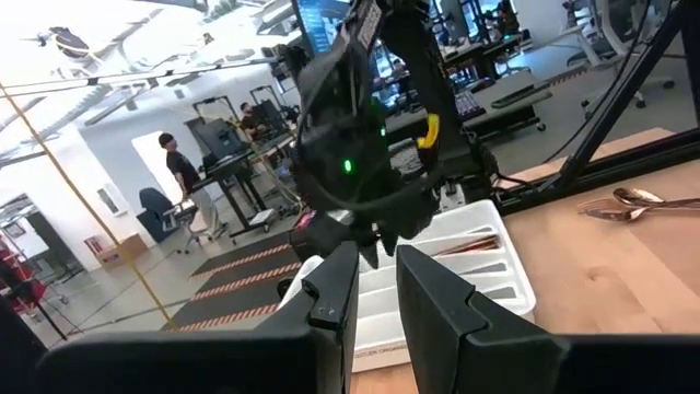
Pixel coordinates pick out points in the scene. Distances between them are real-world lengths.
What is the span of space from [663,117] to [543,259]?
2.75 metres

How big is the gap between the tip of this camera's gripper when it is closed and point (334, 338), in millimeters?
72

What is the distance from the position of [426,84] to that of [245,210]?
4.41 m

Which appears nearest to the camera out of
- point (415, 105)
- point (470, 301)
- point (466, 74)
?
point (470, 301)

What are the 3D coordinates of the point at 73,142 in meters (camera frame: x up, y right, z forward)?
(0.743, -3.601, 4.524)

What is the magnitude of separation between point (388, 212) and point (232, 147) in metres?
4.42

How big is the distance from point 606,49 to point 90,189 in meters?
5.93

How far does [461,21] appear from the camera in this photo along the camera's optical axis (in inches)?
141.83

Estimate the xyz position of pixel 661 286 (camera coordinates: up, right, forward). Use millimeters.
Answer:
(-94, 337, 383)

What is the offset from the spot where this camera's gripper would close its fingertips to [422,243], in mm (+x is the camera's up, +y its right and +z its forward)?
(-57, 113, 518)

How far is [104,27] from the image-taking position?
4345mm

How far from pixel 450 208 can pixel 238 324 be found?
7.535ft

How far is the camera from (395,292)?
0.53 metres

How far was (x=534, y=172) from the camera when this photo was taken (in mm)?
752

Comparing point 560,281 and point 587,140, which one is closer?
point 560,281

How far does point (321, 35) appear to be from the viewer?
1.20 metres

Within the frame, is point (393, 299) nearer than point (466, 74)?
Yes

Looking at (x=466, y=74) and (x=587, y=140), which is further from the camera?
(x=466, y=74)

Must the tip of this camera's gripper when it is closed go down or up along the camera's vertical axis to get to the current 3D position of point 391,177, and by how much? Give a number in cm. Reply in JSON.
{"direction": "up", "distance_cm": 4.4}

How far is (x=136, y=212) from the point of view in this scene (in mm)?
4848

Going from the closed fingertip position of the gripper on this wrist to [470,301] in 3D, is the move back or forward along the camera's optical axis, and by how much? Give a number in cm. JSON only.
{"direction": "back", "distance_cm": 4.1}

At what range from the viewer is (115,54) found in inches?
180.94

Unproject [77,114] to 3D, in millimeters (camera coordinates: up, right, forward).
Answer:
(1094, -3507, 4458)

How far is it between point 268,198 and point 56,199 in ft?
8.47

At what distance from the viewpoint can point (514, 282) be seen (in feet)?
1.56

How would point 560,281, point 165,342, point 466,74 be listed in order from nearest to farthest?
point 165,342 → point 560,281 → point 466,74

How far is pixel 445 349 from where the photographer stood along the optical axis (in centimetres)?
7.0
